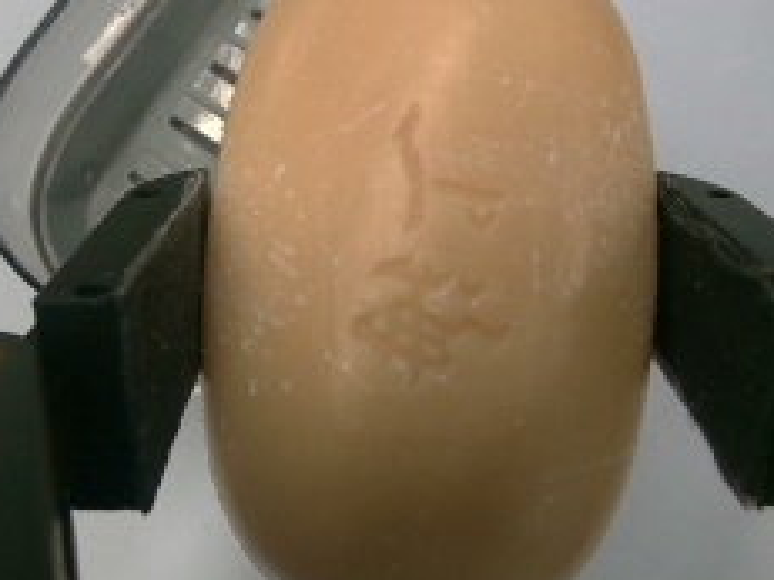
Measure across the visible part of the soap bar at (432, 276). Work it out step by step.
Actual size ≈ 5.4 cm
Edges: (206, 276), (651, 276)
Size in pixels = 651 - 206 = 445 px
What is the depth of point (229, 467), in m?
0.086
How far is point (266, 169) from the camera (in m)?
0.082
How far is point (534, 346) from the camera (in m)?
0.079
